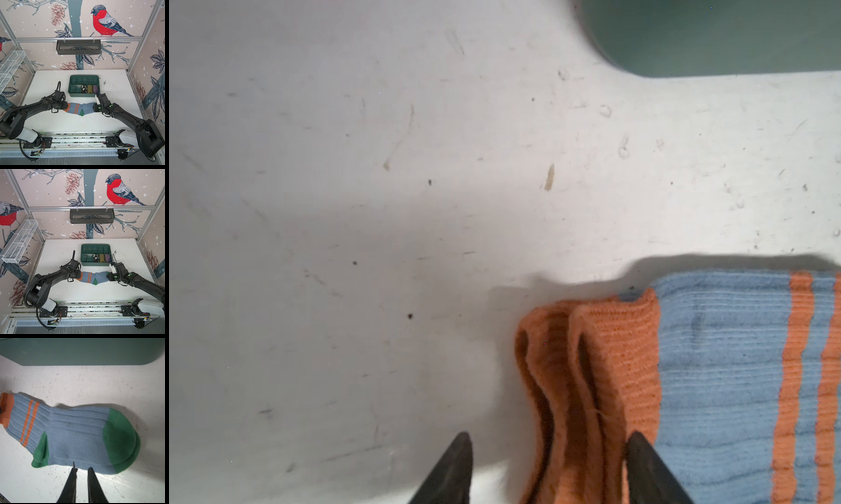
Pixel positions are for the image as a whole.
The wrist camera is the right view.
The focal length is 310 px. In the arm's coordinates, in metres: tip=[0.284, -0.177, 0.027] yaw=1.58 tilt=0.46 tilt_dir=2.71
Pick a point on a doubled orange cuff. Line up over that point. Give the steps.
Doubled orange cuff: at (585, 383)
Where the gripper would land: (542, 446)
Error right in the picture ≈ 0.012 m
Error up in the picture ≈ 0.019 m
Picture right, in the arm's axes = (cos(yaw), sin(yaw)) = (cos(1.58), sin(1.58)) = (-0.009, 1.000)
Picture up, in the arm's axes = (-sin(yaw), cos(yaw)) = (-1.000, -0.009)
Move = error right × picture right + error up × picture up = 0.012 × (-0.009, 1.000) + 0.019 × (-1.000, -0.009) = (-0.019, 0.012) m
New position = tip + move = (0.284, -0.177) + (-0.019, 0.012) = (0.265, -0.165) m
Distance to move = √((-0.019)² + 0.012²) = 0.022 m
Lined up before moving (within 0.02 m)? 0.022 ≥ 0.02, so no
